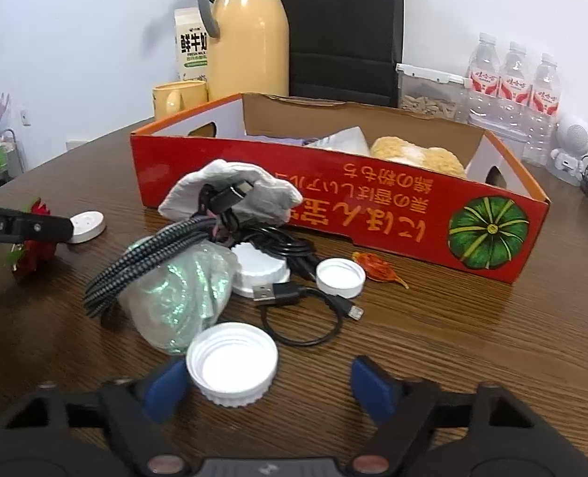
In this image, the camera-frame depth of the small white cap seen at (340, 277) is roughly 8.4 in.
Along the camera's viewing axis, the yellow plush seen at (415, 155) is 11.2 in out.
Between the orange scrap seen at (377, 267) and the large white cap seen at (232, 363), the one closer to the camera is the large white cap.
